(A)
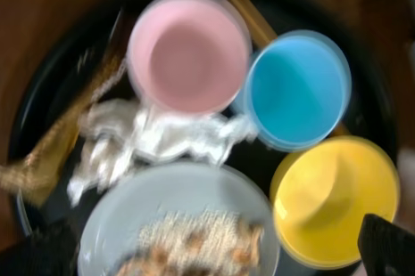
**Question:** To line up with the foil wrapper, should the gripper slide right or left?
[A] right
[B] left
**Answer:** B

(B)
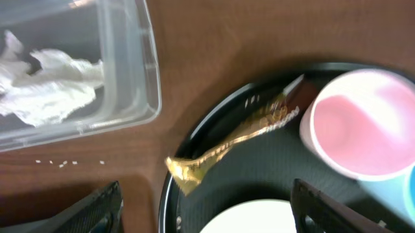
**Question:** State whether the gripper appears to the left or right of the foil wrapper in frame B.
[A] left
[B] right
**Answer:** A

